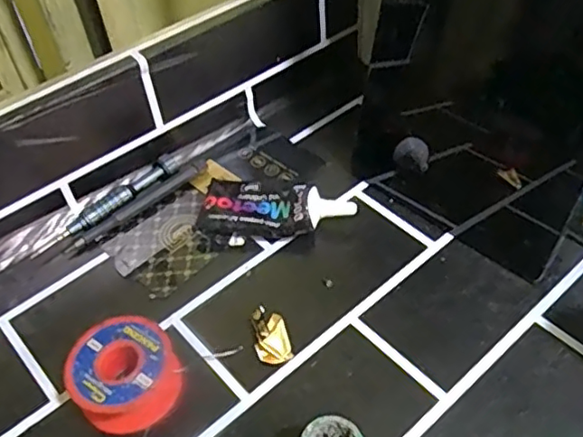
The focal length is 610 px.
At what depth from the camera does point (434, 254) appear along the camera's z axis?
38.3cm

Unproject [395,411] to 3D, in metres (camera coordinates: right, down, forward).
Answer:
(0.053, 0.099, 0.313)

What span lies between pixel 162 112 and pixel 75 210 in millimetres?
88

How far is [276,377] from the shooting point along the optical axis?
12.99 inches

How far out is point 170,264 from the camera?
1.265 feet

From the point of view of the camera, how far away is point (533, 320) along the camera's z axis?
1.133ft

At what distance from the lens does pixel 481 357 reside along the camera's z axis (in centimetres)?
33.1

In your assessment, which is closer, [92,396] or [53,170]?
[92,396]

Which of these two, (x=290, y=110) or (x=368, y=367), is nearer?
(x=368, y=367)

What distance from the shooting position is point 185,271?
0.38 m

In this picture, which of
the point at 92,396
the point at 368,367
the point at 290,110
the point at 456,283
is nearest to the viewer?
the point at 92,396

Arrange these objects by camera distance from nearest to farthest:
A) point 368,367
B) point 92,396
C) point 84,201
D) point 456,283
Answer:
point 92,396
point 368,367
point 456,283
point 84,201

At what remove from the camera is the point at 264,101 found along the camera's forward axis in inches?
18.51

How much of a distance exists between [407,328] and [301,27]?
0.24 meters

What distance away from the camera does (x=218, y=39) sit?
1.376 ft

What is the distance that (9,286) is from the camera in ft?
1.23

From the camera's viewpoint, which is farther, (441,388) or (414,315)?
(414,315)

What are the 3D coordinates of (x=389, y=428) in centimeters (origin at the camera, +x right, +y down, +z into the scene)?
(4.9, 10.5, 30.6)

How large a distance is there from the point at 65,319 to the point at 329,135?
0.23m

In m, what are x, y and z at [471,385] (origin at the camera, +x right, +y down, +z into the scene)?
(0.094, 0.087, 0.321)

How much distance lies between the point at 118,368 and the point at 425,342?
0.17 metres

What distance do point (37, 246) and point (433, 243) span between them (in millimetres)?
253

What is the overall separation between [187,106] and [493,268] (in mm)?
231
